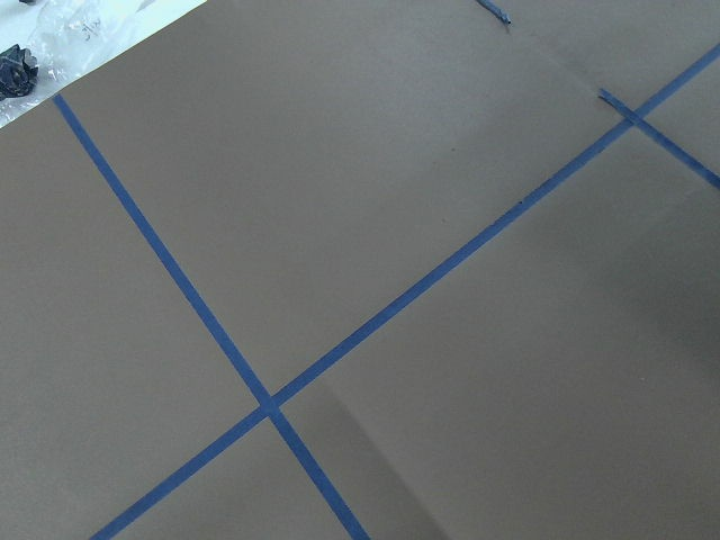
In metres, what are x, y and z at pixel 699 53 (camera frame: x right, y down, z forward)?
(0.318, -0.206, 0.488)

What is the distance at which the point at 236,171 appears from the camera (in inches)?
18.94

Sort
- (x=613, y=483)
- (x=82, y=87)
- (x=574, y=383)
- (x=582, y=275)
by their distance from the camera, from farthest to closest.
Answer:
1. (x=82, y=87)
2. (x=582, y=275)
3. (x=574, y=383)
4. (x=613, y=483)

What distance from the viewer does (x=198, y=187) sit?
47.8cm

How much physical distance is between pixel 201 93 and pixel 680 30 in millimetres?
468

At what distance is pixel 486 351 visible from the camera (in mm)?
402

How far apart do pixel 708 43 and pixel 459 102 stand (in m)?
0.244

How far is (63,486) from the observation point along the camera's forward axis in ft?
1.278

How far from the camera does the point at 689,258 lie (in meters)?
0.416

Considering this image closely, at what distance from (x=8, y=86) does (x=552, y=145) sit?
0.618 m

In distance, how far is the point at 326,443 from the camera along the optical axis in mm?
386

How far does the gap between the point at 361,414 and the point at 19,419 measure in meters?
0.271

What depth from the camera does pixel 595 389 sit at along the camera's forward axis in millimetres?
385

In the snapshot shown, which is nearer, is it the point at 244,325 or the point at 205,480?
the point at 205,480

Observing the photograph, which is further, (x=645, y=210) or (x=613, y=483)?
(x=645, y=210)

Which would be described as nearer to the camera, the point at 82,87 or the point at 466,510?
the point at 466,510

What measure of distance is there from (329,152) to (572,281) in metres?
0.239

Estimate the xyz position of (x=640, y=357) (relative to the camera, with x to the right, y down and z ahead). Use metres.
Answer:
(0.209, 0.063, 0.391)

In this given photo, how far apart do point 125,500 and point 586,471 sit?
33.2cm

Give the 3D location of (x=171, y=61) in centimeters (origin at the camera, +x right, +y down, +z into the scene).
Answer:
(-19.4, -21.8, 53.7)

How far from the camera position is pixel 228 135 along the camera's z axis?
497 mm

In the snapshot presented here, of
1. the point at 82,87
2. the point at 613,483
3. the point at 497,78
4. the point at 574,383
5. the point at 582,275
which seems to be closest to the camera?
the point at 613,483

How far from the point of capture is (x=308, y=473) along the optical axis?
1.246ft
